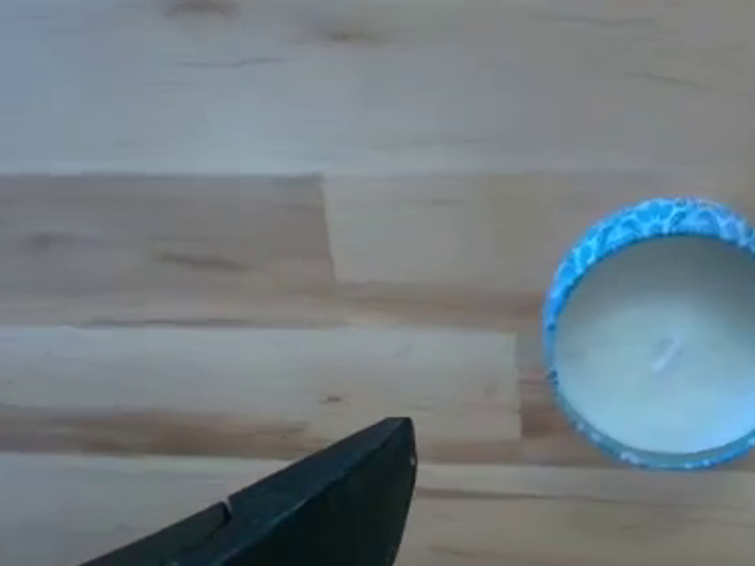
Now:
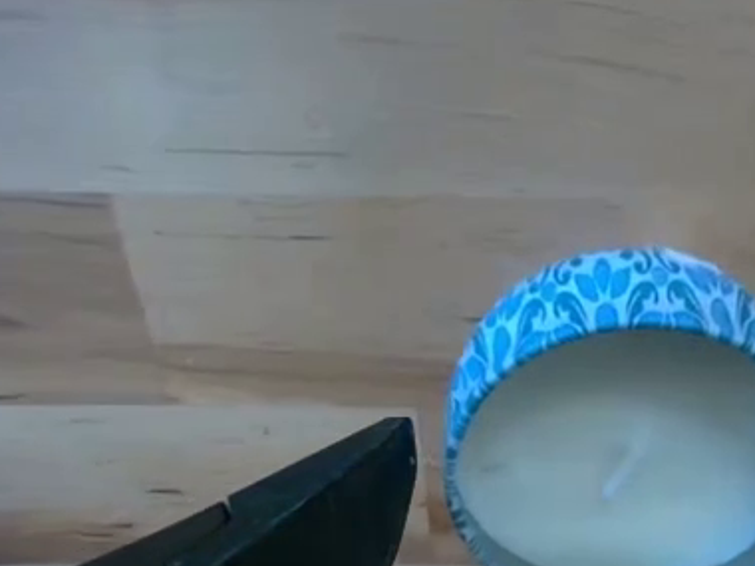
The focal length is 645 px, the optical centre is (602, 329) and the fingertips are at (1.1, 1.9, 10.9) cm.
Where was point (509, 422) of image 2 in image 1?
[588, 316]
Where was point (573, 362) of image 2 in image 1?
[634, 266]
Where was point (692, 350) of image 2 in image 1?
[714, 254]
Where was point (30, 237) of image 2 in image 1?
[263, 206]
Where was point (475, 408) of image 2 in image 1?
[568, 294]
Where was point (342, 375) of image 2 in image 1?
[466, 305]
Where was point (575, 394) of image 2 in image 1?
[634, 294]
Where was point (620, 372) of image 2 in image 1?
[667, 276]
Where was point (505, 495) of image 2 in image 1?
[584, 374]
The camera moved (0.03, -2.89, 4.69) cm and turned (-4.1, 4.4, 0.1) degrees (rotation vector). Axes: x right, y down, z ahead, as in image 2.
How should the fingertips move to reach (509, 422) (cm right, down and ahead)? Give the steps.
In image 1: (588, 316)
Lens distortion: small
With the camera's turn undone = (588, 316) rotated by (4.1, -4.4, -0.1) degrees = (538, 270)
Disparity in y = 270 − 422 = -152 px
Pixels from centre = 270 − 329 = -59 px
Depth = (focal length × move down − pixels from centre × move ahead) / disparity = (645 × (-2.89) − (-59) × 4.69) / (-152) = (-1864.05 − (-276.71)) / (-152) = -1587.34 / (-152) = 10.4 cm
Right of the camera = (x − centre x) × depth / focal length = (509 − 602) × 10.4 / 645 = -1.5 cm
Down from the camera = (y − centre y) × depth / focal length = (422 − 329) × 10.4 / 645 = 1.5 cm
Offset = (right, down, depth) − fingertips = (-1.5, 1.5, 10.4) − (1.1, 1.9, 10.9) = (-2.6, -0.4, -0.5) cm
Between the fingers? maybe
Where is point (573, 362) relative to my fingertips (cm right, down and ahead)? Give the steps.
In image 1: (634, 266)
Lens distortion: small
With the camera's turn undone = (634, 266) rotated by (4.1, -4.4, -0.1) degrees = (584, 219)
Disparity in y = 219 − 362 = -143 px
Pixels from centre = 219 − 329 = -110 px
Depth = (focal length × move down − pixels from centre × move ahead) / disparity = (645 × (-2.89) − (-110) × 4.69) / (-143) = (-1864.05 − (-515.9)) / (-143) = -1348.15 / (-143) = 9.4 cm
Right of the camera = (x − centre x) × depth / focal length = (573 − 602) × 9.4 / 645 = -0.4 cm
Down from the camera = (y − centre y) × depth / focal length = (362 − 329) × 9.4 / 645 = 0.5 cm
Offset = (right, down, depth) − fingertips = (-0.4, 0.5, 9.4) − (1.1, 1.9, 10.9) = (-1.5, -1.4, -1.5) cm
Between the fingers? no
